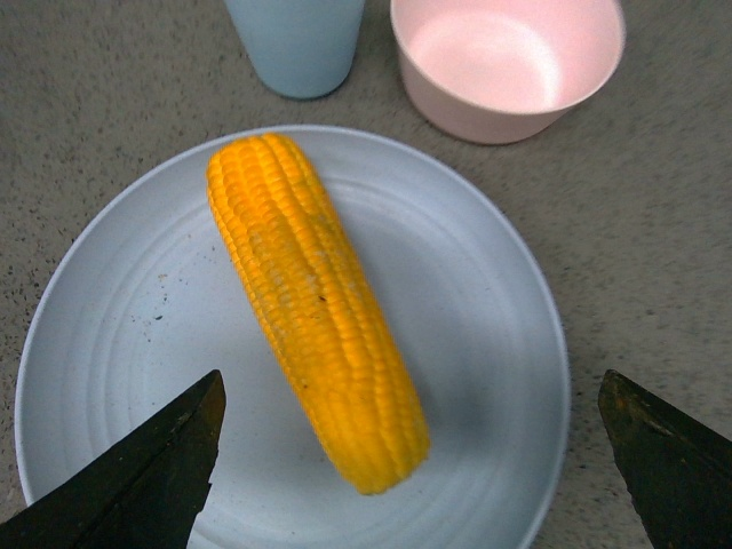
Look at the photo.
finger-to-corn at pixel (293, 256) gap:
0.09 m
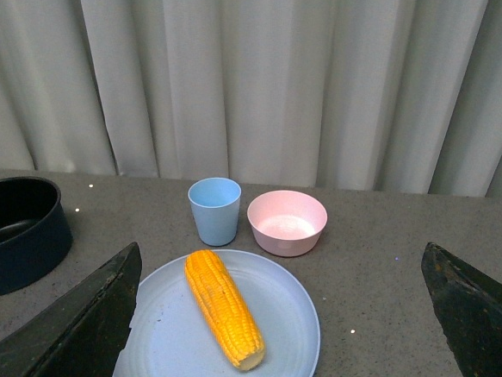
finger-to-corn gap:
0.29 m
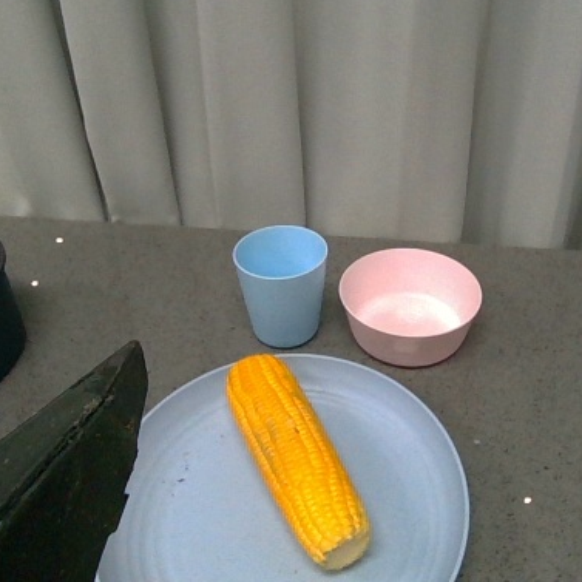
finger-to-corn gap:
0.29 m
